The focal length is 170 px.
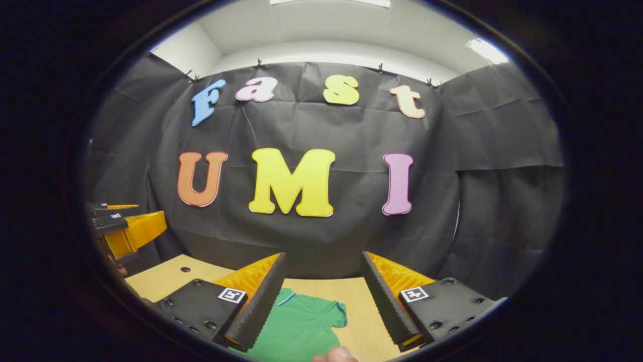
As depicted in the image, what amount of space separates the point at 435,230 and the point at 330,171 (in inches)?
25.52

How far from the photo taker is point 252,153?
65.5 centimetres

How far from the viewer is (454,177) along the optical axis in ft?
2.21

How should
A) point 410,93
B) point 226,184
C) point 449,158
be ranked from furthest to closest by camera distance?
1. point 410,93
2. point 449,158
3. point 226,184

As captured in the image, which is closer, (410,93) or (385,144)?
(385,144)

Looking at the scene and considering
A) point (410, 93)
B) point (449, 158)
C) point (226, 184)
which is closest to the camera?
point (226, 184)

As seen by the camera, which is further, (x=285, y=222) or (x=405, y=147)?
(x=405, y=147)

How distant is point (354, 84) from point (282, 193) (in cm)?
82.3

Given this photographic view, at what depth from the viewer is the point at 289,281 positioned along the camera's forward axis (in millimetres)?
584

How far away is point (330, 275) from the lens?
637mm

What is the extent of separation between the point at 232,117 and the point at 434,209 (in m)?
1.15

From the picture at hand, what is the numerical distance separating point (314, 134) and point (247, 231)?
56.7 cm

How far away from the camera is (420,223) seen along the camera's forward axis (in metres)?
0.66

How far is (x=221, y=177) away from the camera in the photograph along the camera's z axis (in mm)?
615

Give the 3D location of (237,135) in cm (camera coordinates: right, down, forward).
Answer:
(-39.7, -26.8, 65.5)

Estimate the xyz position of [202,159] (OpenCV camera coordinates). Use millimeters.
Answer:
(-574, -144, 611)

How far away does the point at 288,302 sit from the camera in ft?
1.38

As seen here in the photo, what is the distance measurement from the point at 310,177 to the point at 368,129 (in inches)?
15.61

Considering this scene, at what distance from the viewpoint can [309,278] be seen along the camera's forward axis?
2.057ft

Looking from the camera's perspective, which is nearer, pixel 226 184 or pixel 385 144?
pixel 226 184

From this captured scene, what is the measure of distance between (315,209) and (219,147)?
0.56 m

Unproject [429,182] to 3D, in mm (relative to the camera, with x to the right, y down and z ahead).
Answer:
(537, -18, 678)

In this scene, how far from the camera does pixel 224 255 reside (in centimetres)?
58.6
